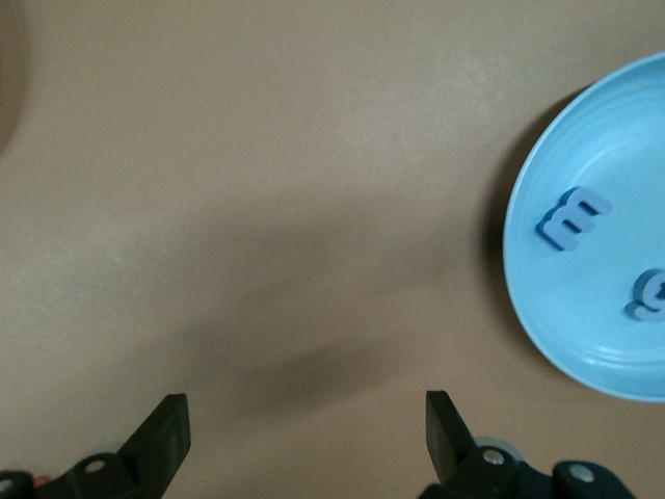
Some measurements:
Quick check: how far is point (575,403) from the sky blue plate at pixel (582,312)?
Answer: about 6.7 centimeters
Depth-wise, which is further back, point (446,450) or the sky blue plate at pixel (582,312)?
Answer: the sky blue plate at pixel (582,312)
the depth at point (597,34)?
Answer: about 22.7 centimeters
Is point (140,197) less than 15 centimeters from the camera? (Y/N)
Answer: N
